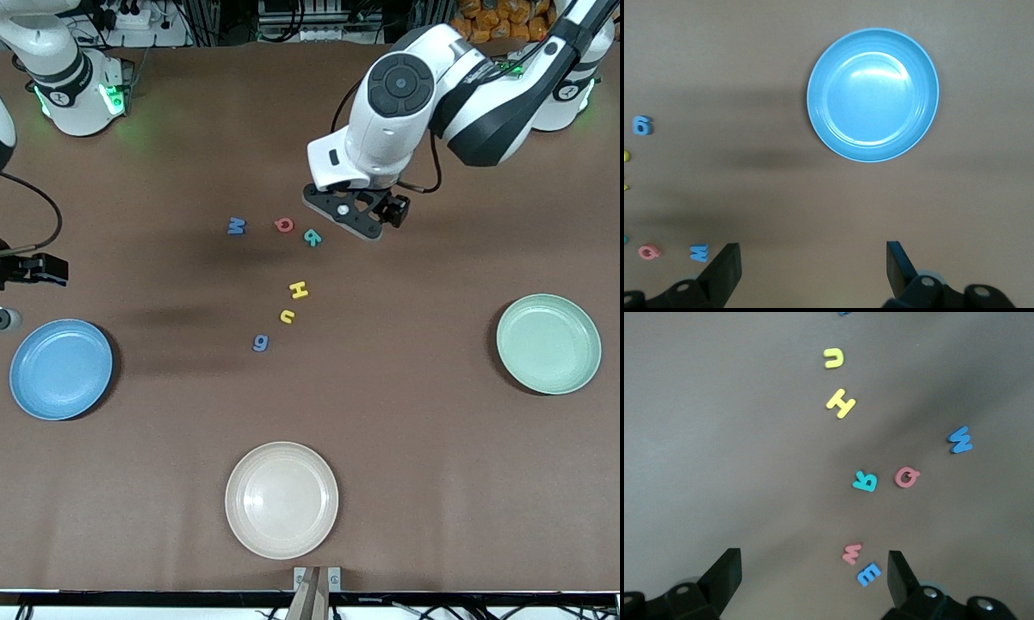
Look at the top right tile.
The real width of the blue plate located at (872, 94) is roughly 8 inches.
